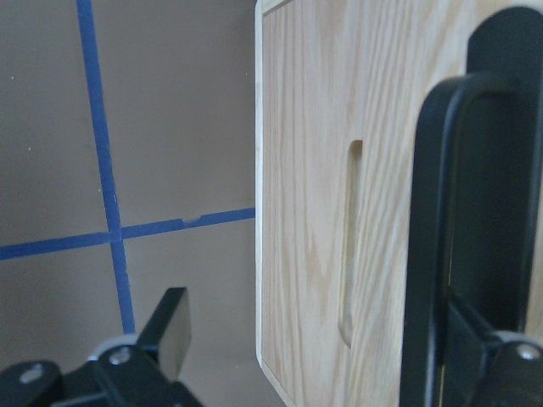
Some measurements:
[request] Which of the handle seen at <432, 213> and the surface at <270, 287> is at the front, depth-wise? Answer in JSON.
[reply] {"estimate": "handle seen at <432, 213>"}
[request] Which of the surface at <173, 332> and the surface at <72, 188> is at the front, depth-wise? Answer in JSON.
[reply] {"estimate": "surface at <173, 332>"}
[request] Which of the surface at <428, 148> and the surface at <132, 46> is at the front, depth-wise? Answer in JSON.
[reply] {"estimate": "surface at <428, 148>"}
